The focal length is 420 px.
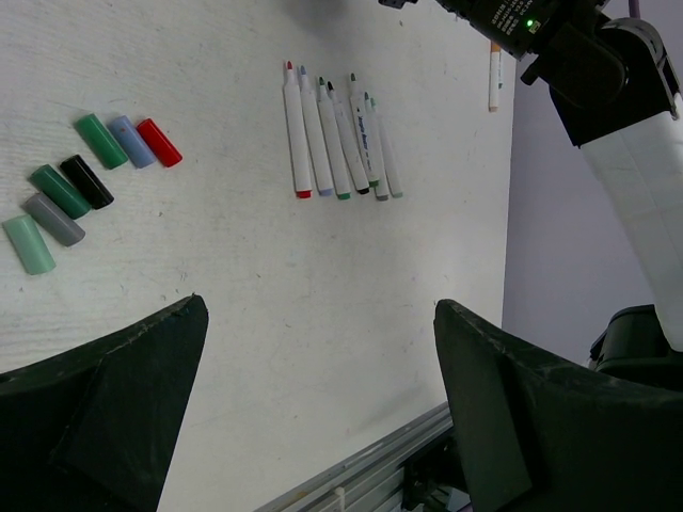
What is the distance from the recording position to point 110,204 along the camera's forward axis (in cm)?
25.0

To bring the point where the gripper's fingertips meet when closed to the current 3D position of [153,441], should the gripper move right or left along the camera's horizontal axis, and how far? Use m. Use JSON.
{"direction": "left", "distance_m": 0.042}

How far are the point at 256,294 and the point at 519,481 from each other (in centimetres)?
27.8

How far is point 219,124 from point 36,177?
0.126m

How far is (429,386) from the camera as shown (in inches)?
22.93

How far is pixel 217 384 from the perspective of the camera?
0.317 m

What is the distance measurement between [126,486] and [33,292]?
0.176 metres

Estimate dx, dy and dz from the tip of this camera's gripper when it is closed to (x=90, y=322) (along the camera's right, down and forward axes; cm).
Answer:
(-13.9, 2.0, 9.7)

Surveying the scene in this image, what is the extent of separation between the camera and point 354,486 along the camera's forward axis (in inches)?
18.38

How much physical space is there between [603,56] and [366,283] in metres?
0.283

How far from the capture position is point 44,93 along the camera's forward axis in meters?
0.220

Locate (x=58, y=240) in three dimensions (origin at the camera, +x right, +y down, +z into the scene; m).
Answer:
(-0.152, -0.011, 0.228)

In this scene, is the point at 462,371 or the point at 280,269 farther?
the point at 280,269

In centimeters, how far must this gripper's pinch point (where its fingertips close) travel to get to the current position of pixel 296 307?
22.9

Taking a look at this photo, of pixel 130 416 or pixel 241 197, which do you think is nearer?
pixel 130 416

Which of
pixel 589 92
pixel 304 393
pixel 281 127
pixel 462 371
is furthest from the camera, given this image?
pixel 304 393

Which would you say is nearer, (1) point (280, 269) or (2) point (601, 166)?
(2) point (601, 166)

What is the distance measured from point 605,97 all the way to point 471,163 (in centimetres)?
38.5

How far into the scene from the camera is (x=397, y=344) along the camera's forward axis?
50.9 cm

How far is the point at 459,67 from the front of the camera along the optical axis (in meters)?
0.584

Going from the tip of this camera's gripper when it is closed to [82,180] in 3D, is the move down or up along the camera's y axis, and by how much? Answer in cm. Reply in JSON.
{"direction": "up", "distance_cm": 6.1}

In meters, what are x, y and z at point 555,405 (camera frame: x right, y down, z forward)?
(0.036, 0.024, 0.067)

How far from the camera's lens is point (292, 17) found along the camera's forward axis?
0.347 metres

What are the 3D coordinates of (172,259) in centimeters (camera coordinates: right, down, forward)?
(-10.9, 0.0, 28.2)

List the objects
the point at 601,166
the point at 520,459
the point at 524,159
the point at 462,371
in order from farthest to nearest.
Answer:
the point at 524,159 → the point at 601,166 → the point at 462,371 → the point at 520,459

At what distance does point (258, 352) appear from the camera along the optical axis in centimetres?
34.6

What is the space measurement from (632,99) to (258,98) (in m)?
0.256
